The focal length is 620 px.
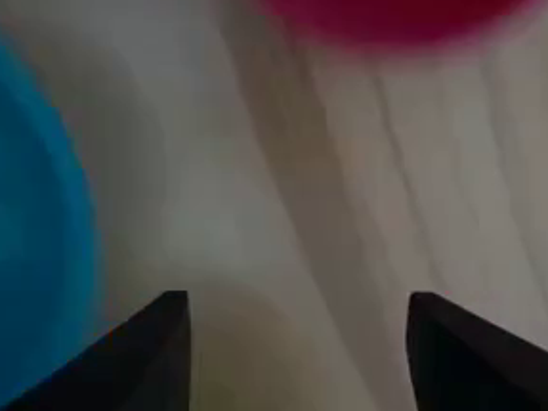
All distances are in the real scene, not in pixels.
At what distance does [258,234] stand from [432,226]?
0.070 m

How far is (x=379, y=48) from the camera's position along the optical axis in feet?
0.617

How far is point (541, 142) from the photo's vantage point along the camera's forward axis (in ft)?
0.802

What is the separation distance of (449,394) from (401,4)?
0.138 m

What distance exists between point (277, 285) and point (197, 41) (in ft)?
0.344

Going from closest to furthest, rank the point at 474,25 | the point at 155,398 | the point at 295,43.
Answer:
1. the point at 155,398
2. the point at 474,25
3. the point at 295,43

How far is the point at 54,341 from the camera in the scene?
0.689 ft

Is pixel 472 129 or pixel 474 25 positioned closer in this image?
pixel 474 25

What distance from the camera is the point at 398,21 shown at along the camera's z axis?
18.9 cm

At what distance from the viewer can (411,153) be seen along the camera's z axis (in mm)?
247

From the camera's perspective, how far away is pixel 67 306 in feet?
0.701

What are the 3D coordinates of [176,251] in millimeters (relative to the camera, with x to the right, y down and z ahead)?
(-41, 19, 260)

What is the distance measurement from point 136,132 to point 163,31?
0.041 meters

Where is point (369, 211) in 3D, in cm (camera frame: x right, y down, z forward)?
(3.8, 0.2, 25.3)

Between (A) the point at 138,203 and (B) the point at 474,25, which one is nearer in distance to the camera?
(B) the point at 474,25

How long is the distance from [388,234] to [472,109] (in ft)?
0.190

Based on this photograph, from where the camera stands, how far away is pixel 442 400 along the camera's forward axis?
0.301 feet

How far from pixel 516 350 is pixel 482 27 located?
12.4cm

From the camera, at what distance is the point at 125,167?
9.92 inches

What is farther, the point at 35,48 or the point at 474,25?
the point at 35,48

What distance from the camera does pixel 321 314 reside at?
0.868ft

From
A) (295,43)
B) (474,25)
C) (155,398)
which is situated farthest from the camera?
(295,43)

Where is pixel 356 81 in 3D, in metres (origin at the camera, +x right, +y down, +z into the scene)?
(0.031, -0.048, 0.242)
